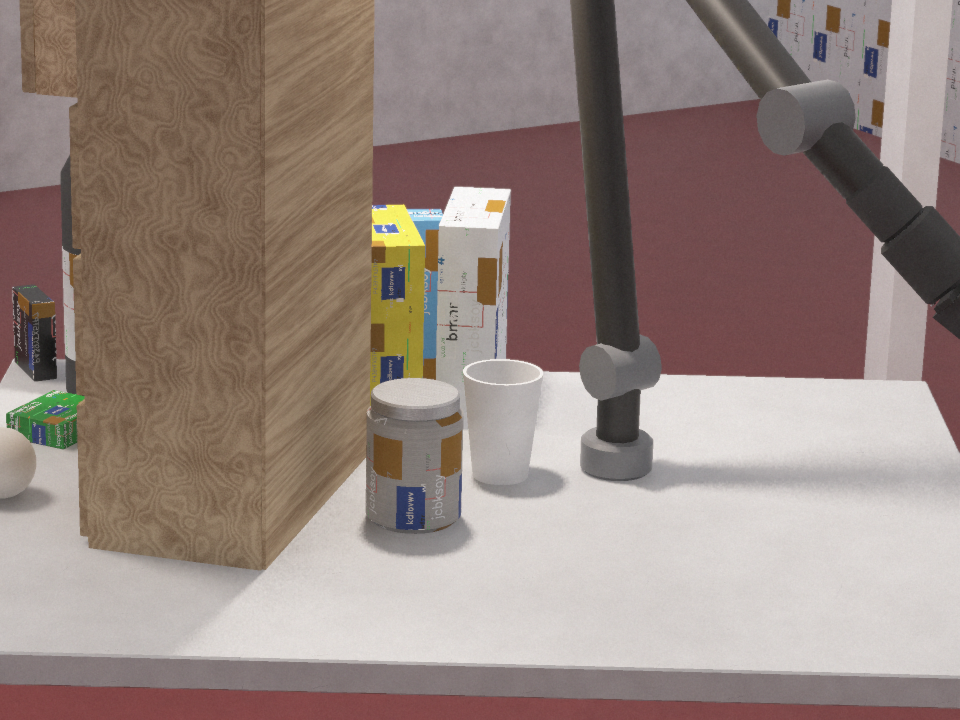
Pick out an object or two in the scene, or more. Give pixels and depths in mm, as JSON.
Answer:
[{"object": "box", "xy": [472, 283], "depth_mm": 2626}]

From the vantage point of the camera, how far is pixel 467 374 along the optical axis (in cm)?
253.1

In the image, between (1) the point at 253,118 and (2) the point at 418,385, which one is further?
(2) the point at 418,385

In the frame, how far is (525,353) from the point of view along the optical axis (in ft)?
16.23

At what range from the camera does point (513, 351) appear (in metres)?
4.96

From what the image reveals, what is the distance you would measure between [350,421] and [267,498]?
239mm

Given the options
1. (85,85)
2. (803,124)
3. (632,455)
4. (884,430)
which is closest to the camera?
(803,124)

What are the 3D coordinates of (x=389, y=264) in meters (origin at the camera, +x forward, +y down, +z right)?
(2.570, -0.093, -0.088)

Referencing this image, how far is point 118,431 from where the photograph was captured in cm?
231.6

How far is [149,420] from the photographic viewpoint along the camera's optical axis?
2.31 meters

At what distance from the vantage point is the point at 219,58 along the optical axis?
2.19m

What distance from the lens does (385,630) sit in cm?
220.8

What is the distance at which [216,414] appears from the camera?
2.29 m

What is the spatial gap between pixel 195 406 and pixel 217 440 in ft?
0.12

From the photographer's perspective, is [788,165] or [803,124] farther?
[788,165]

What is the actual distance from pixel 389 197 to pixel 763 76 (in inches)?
152.26

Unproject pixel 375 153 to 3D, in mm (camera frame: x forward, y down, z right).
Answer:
(6368, -498, -252)

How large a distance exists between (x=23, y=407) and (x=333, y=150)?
46.7 cm
